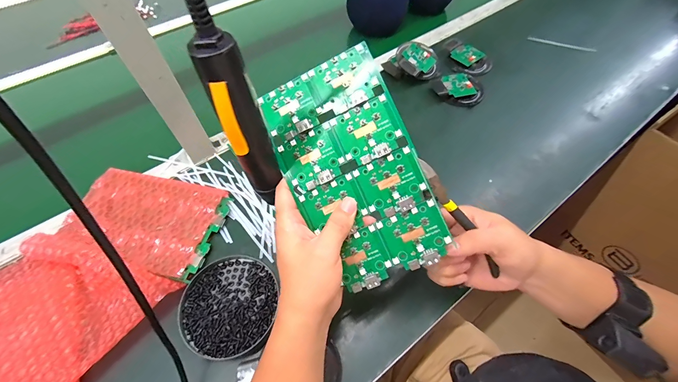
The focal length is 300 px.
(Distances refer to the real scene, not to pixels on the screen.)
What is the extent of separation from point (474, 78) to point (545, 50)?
342mm

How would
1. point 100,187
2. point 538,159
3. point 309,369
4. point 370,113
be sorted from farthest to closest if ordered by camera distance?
point 538,159 > point 100,187 > point 370,113 > point 309,369

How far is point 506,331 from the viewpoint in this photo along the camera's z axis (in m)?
0.70

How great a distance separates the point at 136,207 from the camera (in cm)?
42.0

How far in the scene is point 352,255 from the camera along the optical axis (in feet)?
0.94

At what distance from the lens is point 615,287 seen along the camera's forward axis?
12.26 inches

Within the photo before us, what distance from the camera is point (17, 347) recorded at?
0.32 metres

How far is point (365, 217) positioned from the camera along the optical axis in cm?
28.5

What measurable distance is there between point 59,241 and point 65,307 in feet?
0.26

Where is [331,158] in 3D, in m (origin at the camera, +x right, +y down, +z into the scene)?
(-0.007, -0.032, 0.289)

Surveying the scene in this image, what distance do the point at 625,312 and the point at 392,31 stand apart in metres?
0.65

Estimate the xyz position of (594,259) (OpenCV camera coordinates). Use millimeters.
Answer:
(698, 187, 809)

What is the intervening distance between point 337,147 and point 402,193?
77 millimetres

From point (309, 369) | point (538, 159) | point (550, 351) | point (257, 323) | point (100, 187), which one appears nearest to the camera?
point (309, 369)

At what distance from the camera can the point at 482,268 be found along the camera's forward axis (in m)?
0.32

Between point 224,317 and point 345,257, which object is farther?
point 224,317

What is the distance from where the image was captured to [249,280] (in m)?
0.37

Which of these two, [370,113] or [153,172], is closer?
[370,113]

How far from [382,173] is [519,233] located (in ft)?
0.50

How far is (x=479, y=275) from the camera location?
1.052 feet

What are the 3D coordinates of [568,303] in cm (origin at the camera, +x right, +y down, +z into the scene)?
(24.5, 12.1, 31.6)

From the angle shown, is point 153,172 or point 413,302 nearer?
point 413,302

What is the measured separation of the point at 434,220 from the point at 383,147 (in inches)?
3.25
